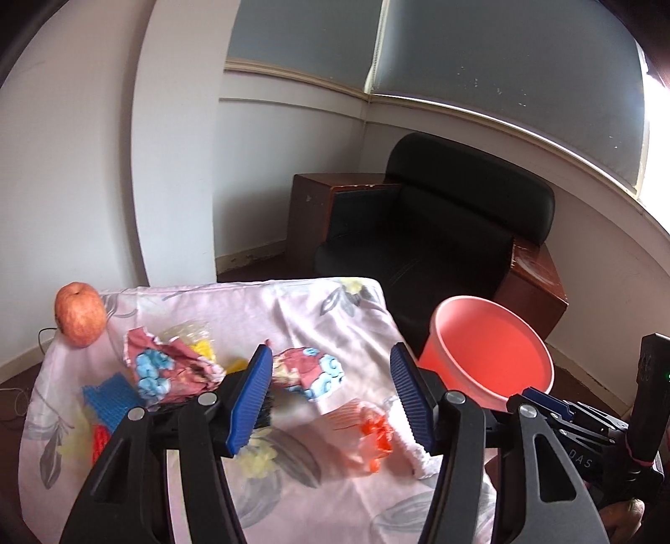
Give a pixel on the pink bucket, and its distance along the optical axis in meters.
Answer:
(490, 351), 0.411 meters

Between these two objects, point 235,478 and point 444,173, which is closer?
point 235,478

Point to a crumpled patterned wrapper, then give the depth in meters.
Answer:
(167,368), 0.174 meters

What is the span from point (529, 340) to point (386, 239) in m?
0.673

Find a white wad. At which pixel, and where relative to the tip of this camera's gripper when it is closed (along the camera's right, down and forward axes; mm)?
[412, 452], offset (75, 124, 67)

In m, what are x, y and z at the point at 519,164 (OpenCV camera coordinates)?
(0.844, -0.542, 0.845)

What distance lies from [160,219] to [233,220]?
48.0 centimetres

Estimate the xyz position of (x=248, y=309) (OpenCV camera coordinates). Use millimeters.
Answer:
(-114, 35, 336)

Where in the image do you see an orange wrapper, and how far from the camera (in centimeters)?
(374, 435), 18.2 centimeters

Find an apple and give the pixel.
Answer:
(80, 314)

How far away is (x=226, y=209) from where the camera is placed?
1070 mm

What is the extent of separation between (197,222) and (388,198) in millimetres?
751

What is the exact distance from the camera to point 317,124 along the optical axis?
1.143 metres

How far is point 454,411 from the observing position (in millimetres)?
67

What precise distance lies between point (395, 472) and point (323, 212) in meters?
0.729

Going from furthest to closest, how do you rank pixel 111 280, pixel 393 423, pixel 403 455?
pixel 111 280 → pixel 393 423 → pixel 403 455

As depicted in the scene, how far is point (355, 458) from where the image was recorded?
0.192 meters

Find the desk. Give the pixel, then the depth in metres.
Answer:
[301,309], 0.353 metres

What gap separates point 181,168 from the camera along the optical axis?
24.72 inches

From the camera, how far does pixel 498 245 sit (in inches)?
33.20

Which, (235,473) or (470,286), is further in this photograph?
(470,286)

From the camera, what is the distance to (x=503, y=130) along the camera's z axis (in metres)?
0.820

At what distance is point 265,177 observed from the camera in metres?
1.130
